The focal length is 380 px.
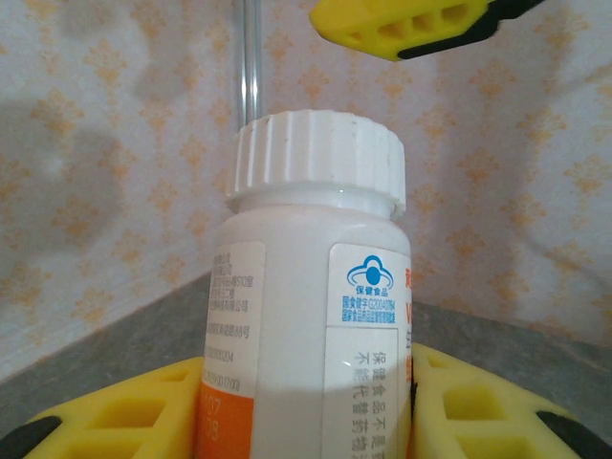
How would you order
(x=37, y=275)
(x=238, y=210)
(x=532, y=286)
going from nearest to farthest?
(x=238, y=210), (x=37, y=275), (x=532, y=286)

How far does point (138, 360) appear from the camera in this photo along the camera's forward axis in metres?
0.45

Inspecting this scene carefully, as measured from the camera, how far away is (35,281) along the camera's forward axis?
437mm

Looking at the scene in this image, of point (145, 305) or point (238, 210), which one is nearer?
point (238, 210)

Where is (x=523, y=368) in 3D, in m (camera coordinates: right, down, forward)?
(0.273, 0.170, 0.458)

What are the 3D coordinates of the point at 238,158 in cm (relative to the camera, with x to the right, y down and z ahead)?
(-1.3, -1.5, 7.9)

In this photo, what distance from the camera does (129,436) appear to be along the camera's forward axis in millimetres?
57

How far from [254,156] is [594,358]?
1.928 feet

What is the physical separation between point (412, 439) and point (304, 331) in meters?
0.03

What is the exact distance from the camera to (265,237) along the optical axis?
0.222 ft

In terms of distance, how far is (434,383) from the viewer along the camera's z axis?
0.227ft

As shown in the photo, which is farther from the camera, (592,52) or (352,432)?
(592,52)

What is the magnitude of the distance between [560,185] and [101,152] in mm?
632

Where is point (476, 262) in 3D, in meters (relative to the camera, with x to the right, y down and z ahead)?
(0.286, 0.052, 0.611)

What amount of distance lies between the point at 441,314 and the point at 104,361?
18.55 inches

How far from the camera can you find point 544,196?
0.54 meters

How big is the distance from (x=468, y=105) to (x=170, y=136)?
454 mm

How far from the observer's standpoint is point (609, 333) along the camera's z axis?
1.804ft

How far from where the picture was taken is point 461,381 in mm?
70

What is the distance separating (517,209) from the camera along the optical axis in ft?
1.85

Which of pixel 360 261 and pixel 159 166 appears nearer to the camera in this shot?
pixel 360 261

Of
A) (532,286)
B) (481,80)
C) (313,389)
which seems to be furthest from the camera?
(532,286)
